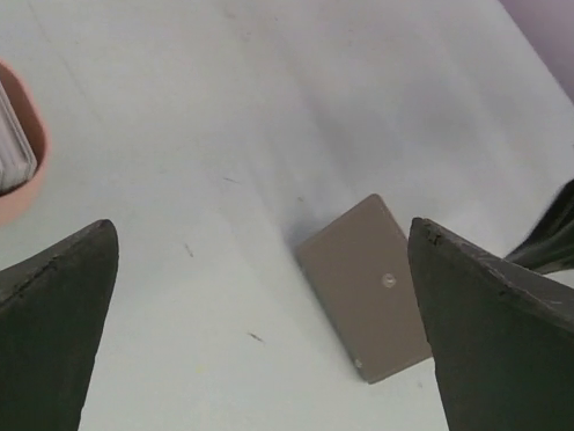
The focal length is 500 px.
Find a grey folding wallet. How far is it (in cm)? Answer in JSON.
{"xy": [352, 256], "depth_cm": 33.1}
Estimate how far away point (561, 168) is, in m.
0.597
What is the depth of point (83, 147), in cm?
32.9
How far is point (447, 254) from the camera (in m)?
0.118
